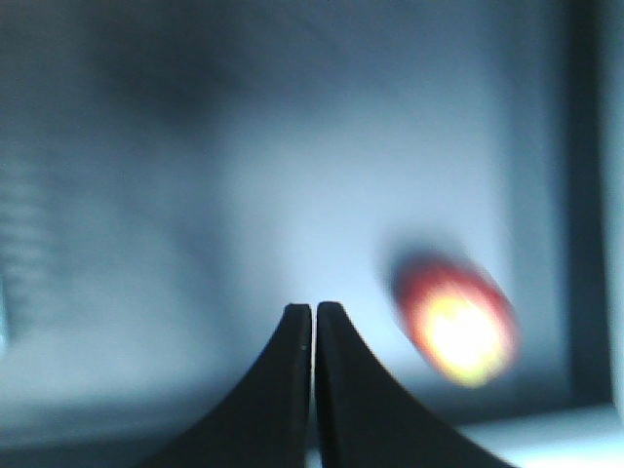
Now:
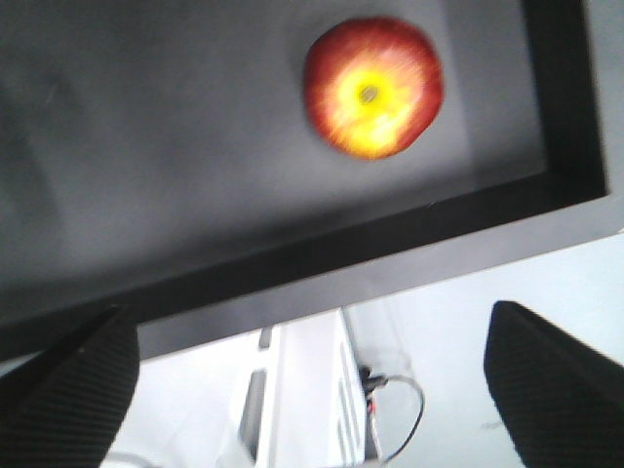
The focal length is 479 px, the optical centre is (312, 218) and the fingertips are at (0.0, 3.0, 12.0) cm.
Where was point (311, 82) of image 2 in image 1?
[409, 297]
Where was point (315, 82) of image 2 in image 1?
[413, 298]
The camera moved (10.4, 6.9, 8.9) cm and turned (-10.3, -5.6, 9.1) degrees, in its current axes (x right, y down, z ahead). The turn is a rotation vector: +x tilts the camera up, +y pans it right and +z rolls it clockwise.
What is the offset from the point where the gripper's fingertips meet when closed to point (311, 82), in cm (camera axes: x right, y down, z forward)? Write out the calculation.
Match in image 1: (409, 297)
Lens distortion: small
With the camera's turn undone = (409, 297) rotated by (10.3, 5.6, -9.1) degrees = (462, 191)
Shift in x = 462 - 311 = 151 px
Pixels from centre = 462 - 312 = 150 px
Depth = (focal length * move right - pixels from centre * move ahead) / shift = (479 * 10.4 - 150 * 8.9) / 151 = (4981.6 - 1335) / 151 = 3646.6 / 151 = 24.1 cm
Right of the camera = (x - centre x) * depth / focal length = (311 - 312) * 24.1 / 479 = -0.1 cm
Down from the camera = (y - centre y) * depth / focal length = (82 - 218) * 24.1 / 479 = -6.8 cm
Offset = (right, down, depth) - fingertips = (-0.1, -6.8, 24.1) - (0.0, 3.0, 12.0) = (-0.1, -9.8, 12.1) cm
If I closed now, would that point be between the fingertips? no
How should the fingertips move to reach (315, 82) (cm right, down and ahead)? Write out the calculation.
Match in image 1: (413, 298)
Lens distortion: small
With the camera's turn undone = (413, 298) rotated by (10.3, 5.6, -9.1) degrees = (466, 191)
Shift in x = 466 - 315 = 151 px
Pixels from centre = 466 - 312 = 154 px
Depth = (focal length * move right - pixels from centre * move ahead) / shift = (479 * 10.4 - 154 * 8.9) / 151 = (4981.6 - 1370.6) / 151 = 3611 / 151 = 23.9 cm
Right of the camera = (x - centre x) * depth / focal length = (315 - 312) * 23.9 / 479 = 0.1 cm
Down from the camera = (y - centre y) * depth / focal length = (82 - 218) * 23.9 / 479 = -6.8 cm
Offset = (right, down, depth) - fingertips = (0.1, -6.8, 23.9) - (0.0, 3.0, 12.0) = (0.1, -9.8, 11.9) cm
If I closed now, would that point be between the fingertips? no
